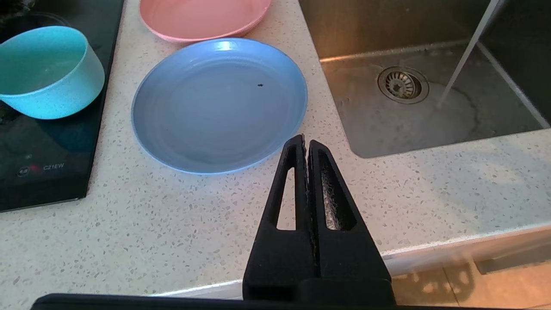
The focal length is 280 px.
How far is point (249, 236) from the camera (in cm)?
27.0
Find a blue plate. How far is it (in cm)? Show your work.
Position in the image: (219, 105)
Endpoints: (131, 115), (307, 97)
Span in pixels = sqrt((307 - 131)^2 + (115 - 97)^2) = 177 px
True span: about 20.0 cm
Depth = focal length * true span / span in pixels = 280 * 20.0 / 177 = 31.6 cm
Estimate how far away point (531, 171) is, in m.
0.295
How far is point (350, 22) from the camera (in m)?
0.617
